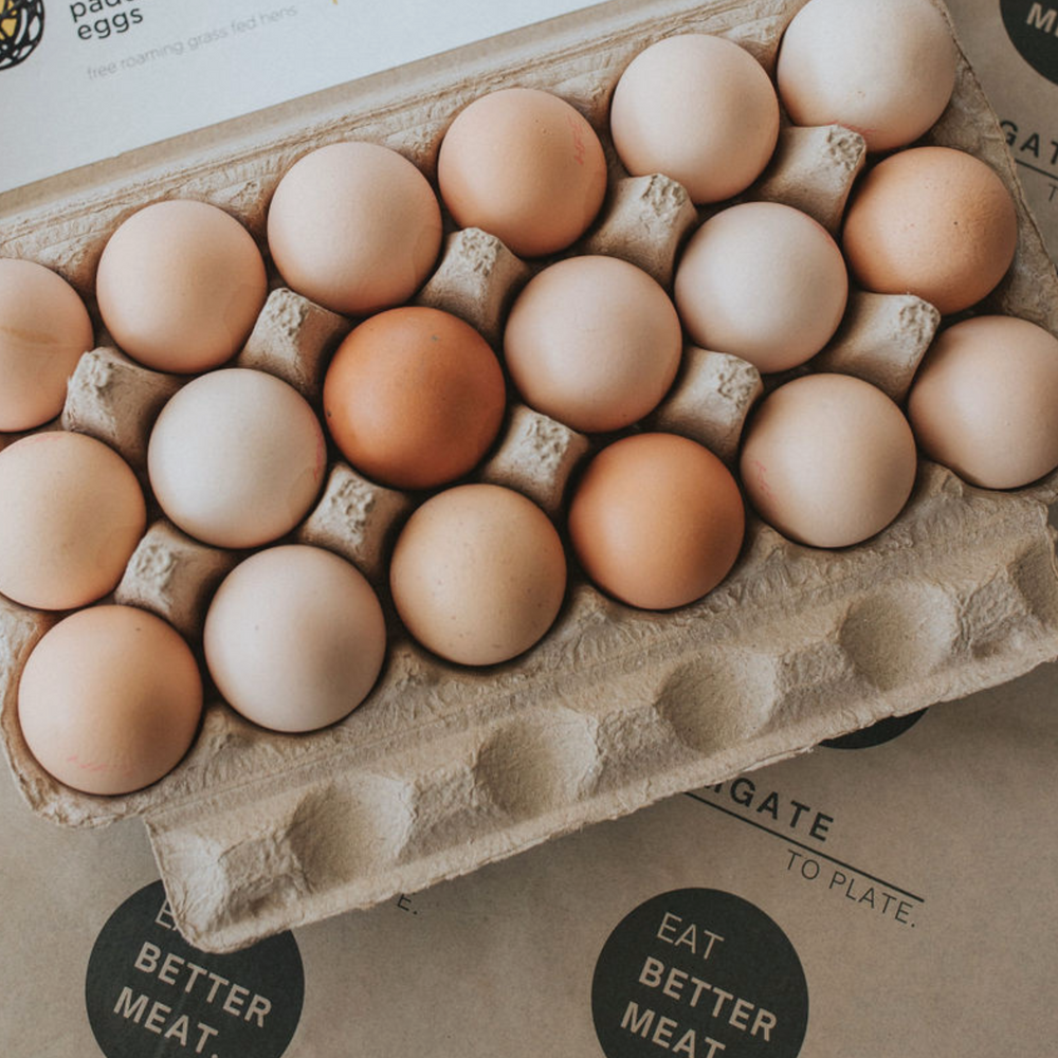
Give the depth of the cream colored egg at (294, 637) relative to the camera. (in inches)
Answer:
Approx. 14.2 in.
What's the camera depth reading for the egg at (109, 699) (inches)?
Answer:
Approx. 14.0 in.
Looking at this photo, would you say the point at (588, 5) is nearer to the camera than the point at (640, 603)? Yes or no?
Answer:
No.
